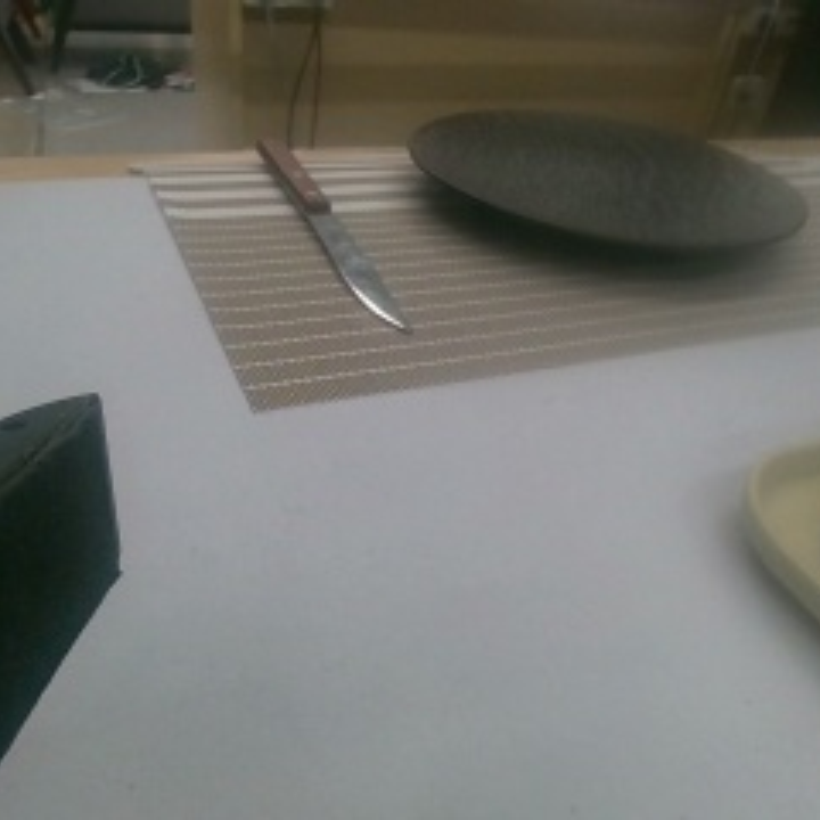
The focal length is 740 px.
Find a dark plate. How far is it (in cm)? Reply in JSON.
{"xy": [626, 182], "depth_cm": 42.2}
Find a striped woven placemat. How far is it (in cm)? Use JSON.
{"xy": [521, 298], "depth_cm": 31.1}
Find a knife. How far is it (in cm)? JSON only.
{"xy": [353, 264], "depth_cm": 31.8}
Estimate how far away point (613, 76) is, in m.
1.717
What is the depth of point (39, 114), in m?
2.599
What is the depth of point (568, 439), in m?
0.237
